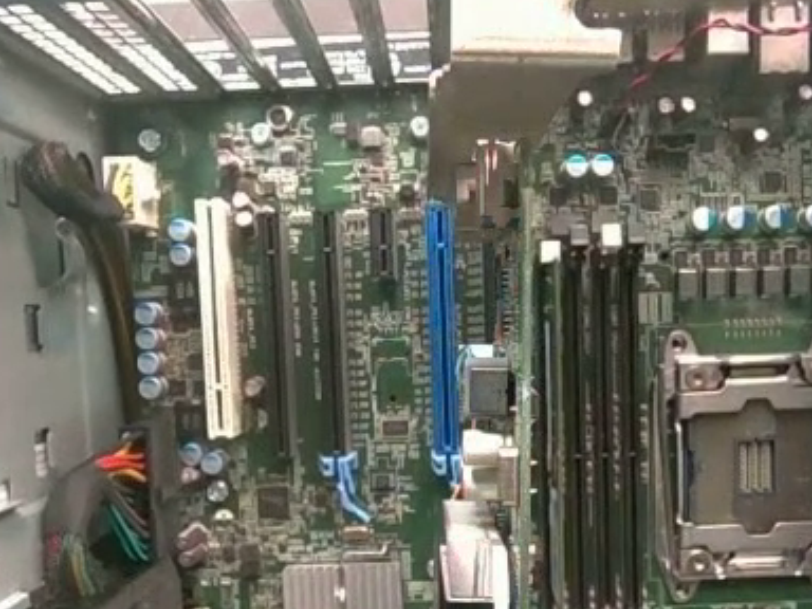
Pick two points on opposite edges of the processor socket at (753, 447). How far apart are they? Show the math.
Actual size ~ 8.4 cm
Edges: (751, 356), (758, 578)
Apparent size = sqrt((758 - 751)**2 + (578 - 356)**2) = 222 px
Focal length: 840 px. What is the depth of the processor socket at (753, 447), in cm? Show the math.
Depth = focal length * actual size / apparent size = 840 * 8.4 / 222 = 31.8 cm
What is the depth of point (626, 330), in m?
0.307
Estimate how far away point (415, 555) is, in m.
0.317
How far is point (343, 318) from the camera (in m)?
0.310
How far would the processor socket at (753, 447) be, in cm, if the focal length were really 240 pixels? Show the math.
Depth = focal length * actual size / apparent size = 240 * 8.4 / 222 = 9.1 cm
